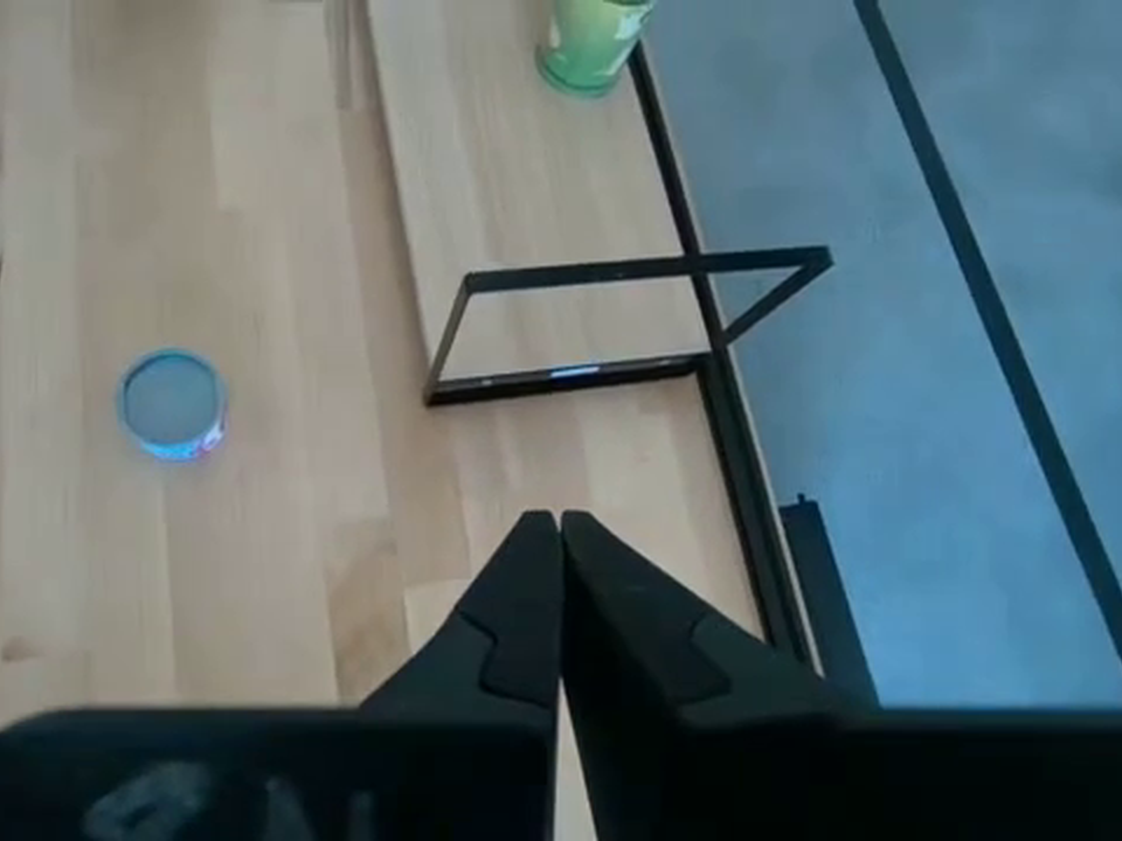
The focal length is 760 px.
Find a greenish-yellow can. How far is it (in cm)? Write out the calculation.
Position in the image: (590, 73)
Edge pixels: (541, 47), (632, 47)
Size in pixels = 632 - 541 = 91 px
Real size ~ 6.6 cm
Distance = focal length * real size / size in pixels = 760 * 6.6 / 91 = 55.1 cm
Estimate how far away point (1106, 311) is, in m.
1.794
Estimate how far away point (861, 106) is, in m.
1.862
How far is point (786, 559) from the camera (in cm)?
53.4
